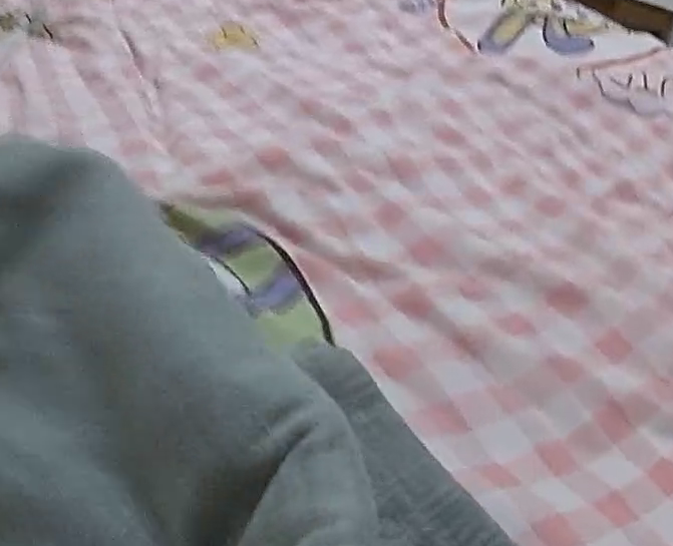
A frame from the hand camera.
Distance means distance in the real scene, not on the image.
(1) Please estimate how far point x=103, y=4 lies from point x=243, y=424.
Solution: Approx. 65.2 cm
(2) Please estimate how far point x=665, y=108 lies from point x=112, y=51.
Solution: Approx. 49.4 cm
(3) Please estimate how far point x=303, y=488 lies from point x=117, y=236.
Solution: Approx. 8.3 cm
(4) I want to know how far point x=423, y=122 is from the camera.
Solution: Approx. 45.2 cm
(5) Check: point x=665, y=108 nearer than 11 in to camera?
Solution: No
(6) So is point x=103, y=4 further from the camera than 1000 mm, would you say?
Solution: No
